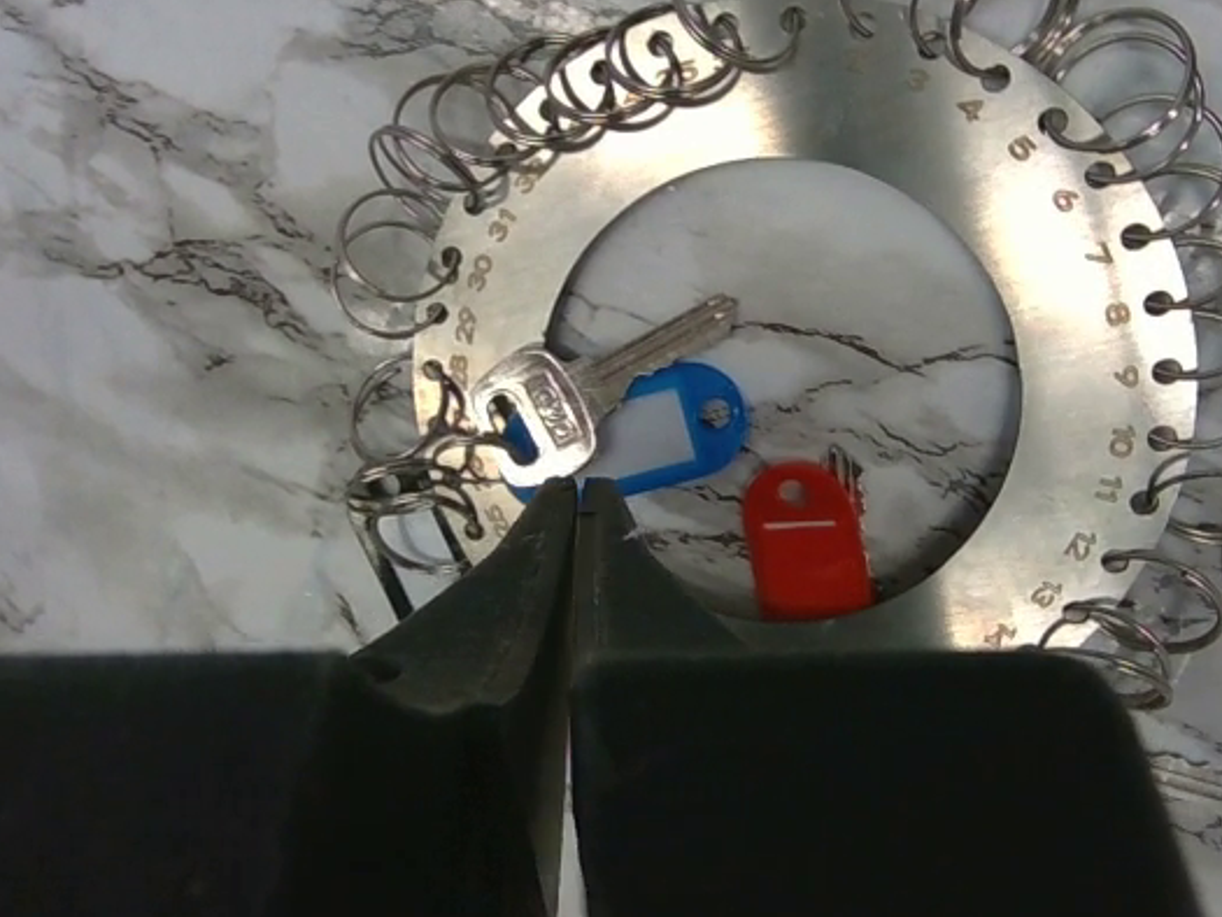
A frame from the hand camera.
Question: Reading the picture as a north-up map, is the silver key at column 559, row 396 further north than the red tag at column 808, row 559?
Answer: yes

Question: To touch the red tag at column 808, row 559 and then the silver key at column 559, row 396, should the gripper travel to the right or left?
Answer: left

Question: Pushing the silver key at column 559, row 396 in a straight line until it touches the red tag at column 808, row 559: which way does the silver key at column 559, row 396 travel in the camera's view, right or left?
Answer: right

